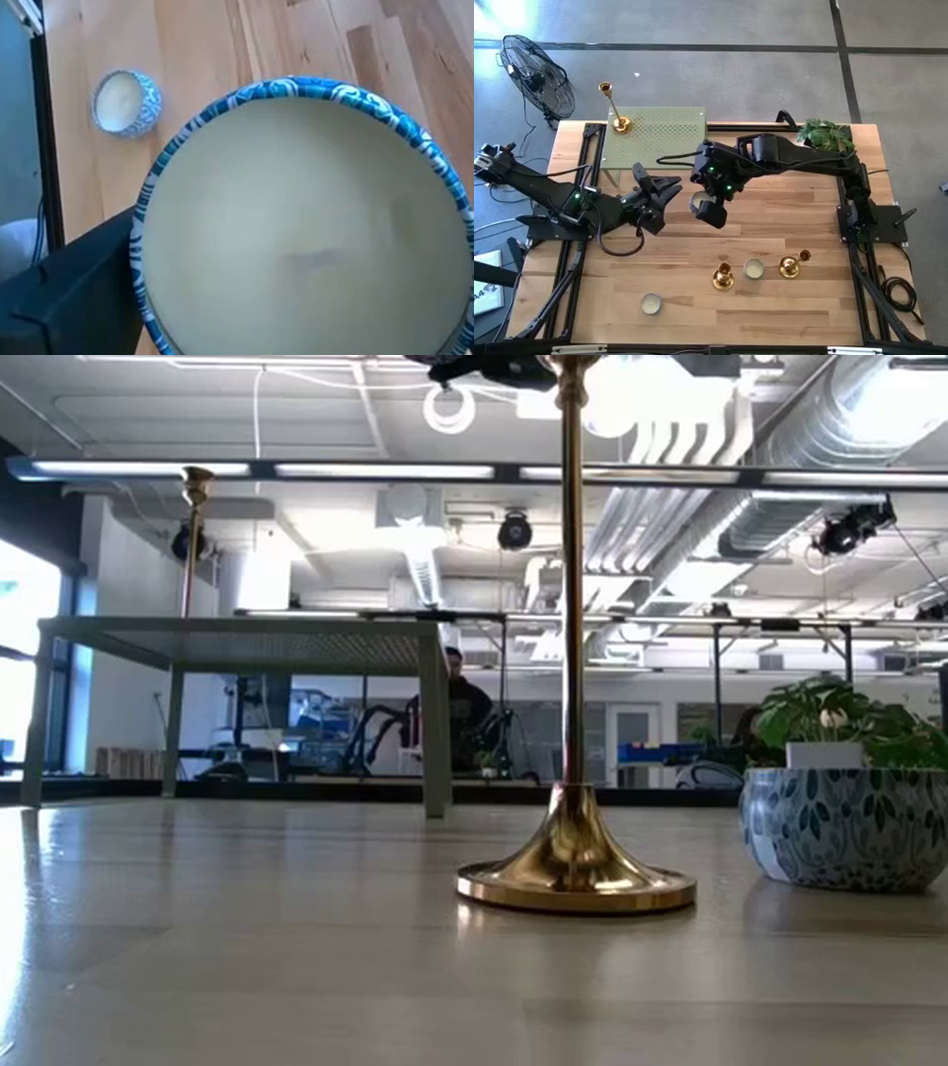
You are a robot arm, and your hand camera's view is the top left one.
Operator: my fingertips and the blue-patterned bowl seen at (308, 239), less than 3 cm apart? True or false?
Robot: true
